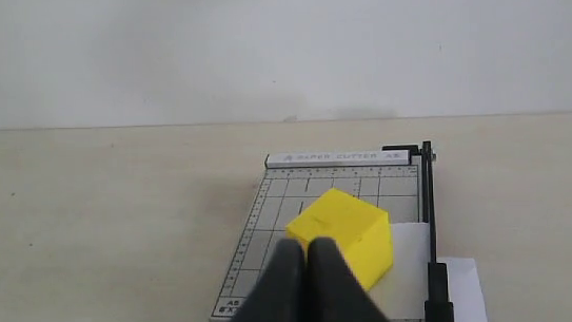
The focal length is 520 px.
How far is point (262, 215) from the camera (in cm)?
53.4
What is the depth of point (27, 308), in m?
0.532
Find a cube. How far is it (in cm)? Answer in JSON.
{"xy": [354, 222], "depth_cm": 41.8}
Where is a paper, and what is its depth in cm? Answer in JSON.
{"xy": [398, 295], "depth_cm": 42.3}
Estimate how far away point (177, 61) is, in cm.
73.9
